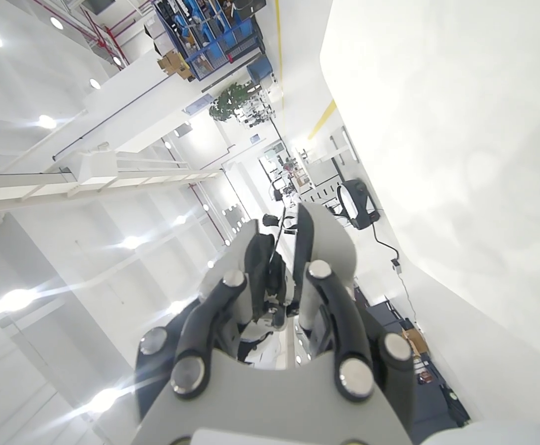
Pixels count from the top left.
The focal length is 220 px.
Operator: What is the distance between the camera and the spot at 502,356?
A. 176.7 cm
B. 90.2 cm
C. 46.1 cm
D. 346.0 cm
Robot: A. 176.7 cm
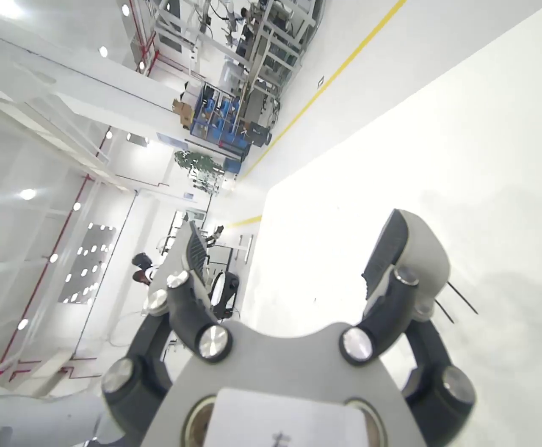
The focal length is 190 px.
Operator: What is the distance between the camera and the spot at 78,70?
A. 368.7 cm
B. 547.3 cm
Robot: A. 368.7 cm
